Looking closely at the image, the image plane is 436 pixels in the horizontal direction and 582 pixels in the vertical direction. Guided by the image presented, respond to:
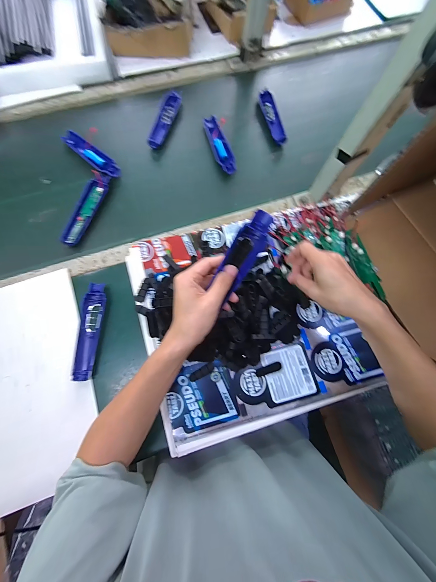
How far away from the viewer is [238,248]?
0.313 metres

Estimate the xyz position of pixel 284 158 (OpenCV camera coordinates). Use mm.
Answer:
(166, -330, 594)

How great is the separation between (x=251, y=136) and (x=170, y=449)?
2.302ft

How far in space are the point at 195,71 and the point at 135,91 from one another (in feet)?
0.556

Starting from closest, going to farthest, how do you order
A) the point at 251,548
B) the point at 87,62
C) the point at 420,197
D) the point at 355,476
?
the point at 251,548 < the point at 87,62 < the point at 420,197 < the point at 355,476

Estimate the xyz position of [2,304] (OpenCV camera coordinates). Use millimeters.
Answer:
(-410, 25, 451)

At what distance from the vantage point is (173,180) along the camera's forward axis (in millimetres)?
567

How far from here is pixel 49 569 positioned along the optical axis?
0.217 meters

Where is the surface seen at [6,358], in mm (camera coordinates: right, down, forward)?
(-379, 120, 425)

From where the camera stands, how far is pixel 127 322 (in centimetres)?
47.9

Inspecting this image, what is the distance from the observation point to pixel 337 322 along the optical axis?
0.451 metres

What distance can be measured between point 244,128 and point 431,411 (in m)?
0.672

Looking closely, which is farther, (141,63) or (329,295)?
(141,63)

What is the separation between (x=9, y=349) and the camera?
0.430 meters

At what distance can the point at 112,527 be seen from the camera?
0.252 m

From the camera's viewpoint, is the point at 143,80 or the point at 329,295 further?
the point at 143,80

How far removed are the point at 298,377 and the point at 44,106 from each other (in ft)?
2.806

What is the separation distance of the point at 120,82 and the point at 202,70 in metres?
0.218

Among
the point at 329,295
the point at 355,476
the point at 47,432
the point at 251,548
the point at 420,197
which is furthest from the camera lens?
the point at 355,476

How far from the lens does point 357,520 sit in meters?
0.268

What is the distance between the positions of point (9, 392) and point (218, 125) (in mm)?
699

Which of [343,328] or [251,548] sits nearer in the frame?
[251,548]

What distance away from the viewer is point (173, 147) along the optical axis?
0.582 meters
